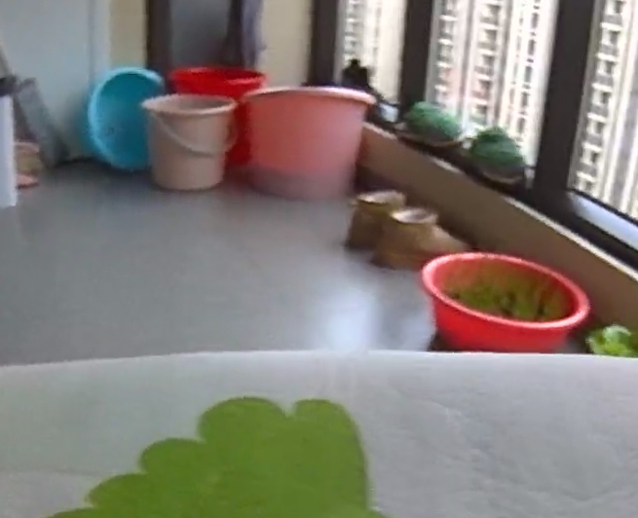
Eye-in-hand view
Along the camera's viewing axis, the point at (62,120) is 247 cm out.
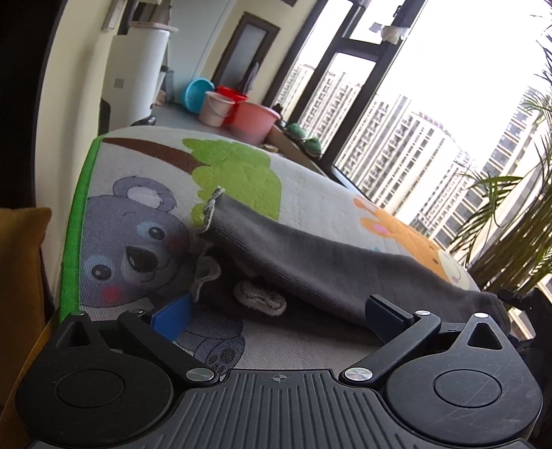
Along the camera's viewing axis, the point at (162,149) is 29 cm out.
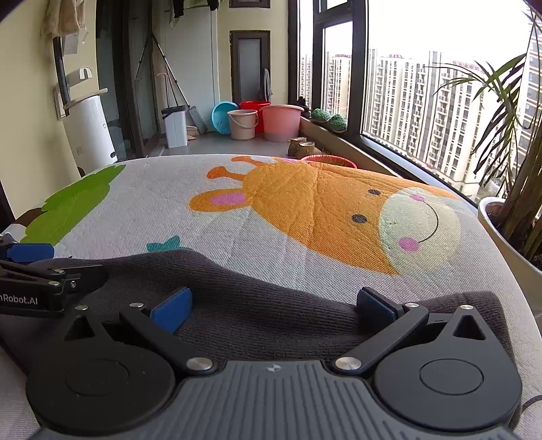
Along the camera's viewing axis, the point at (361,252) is 20 cm out.
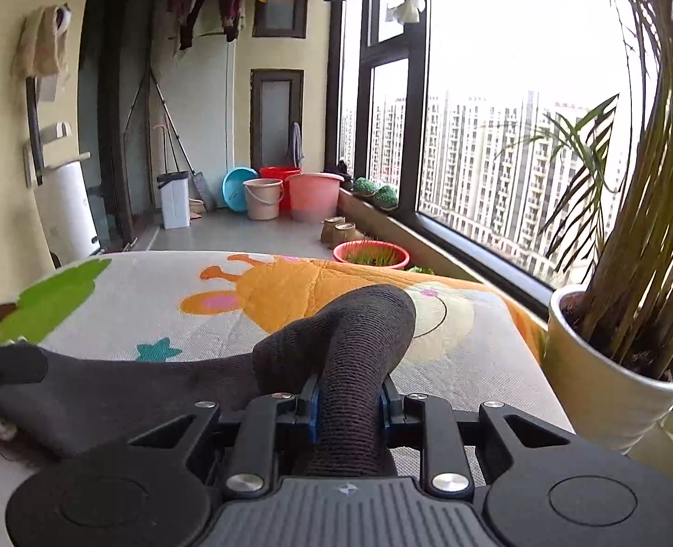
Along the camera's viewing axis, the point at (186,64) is 222 cm out.
